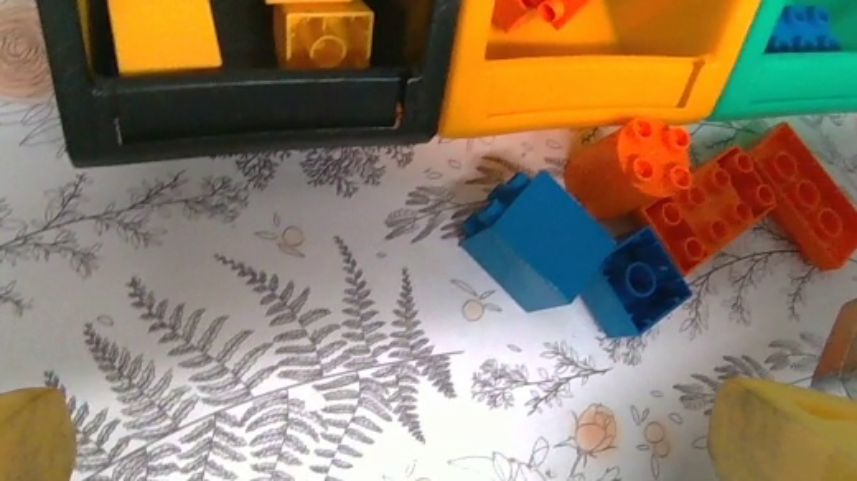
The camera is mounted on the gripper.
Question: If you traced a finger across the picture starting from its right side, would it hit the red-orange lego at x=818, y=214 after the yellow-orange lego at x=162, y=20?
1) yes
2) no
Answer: 2)

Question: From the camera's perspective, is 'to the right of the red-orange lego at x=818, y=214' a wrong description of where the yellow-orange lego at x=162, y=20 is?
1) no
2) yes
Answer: 2)

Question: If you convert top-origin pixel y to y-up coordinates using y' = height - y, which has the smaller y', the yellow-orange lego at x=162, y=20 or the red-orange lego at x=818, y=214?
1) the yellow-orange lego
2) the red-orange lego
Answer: 2)

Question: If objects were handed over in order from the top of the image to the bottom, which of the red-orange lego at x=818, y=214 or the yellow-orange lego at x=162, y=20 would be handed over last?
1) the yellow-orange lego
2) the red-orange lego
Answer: 2)

